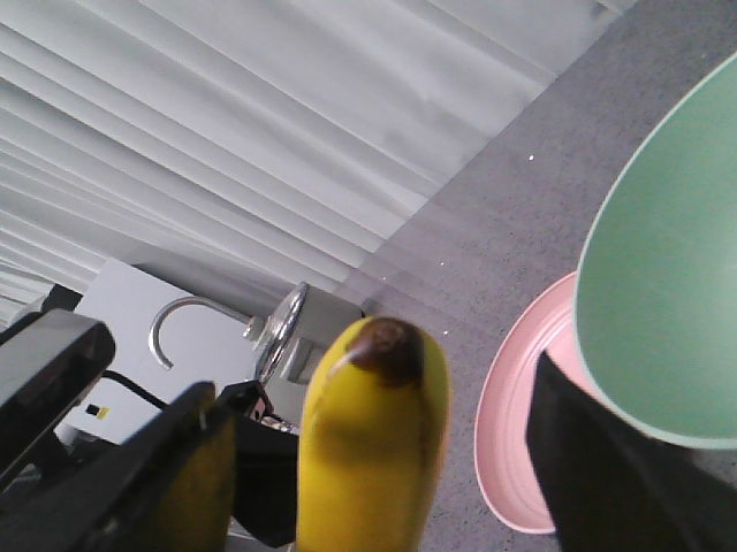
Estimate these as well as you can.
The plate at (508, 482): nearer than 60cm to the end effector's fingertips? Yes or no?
Yes.

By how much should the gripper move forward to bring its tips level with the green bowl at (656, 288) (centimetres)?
18.8cm.

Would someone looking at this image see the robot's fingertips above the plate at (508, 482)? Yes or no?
Yes.

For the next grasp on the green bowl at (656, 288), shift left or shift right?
Right.

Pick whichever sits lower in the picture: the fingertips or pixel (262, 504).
Pixel (262, 504).

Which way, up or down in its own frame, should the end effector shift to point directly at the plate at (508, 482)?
Down.

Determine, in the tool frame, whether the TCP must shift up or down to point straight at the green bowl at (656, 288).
Down.

